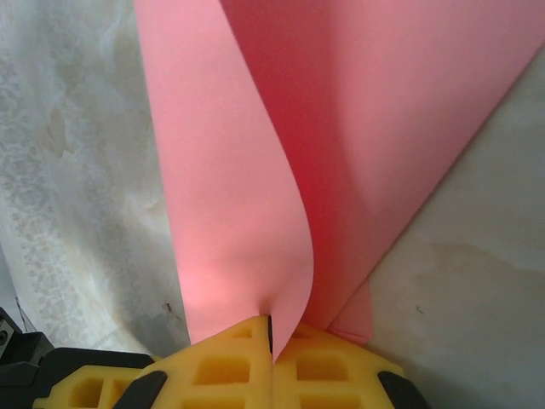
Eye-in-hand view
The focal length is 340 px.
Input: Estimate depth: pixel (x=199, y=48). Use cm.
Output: About 7.7 cm.
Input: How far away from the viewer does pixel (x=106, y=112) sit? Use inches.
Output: The depth is 5.5 in.
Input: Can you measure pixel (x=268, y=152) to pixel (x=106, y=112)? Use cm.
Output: Approximately 9.9 cm.
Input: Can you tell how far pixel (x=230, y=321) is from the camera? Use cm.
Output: Roughly 9.8 cm.
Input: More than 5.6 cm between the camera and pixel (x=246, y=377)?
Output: Yes
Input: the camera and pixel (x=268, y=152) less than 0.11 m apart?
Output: Yes
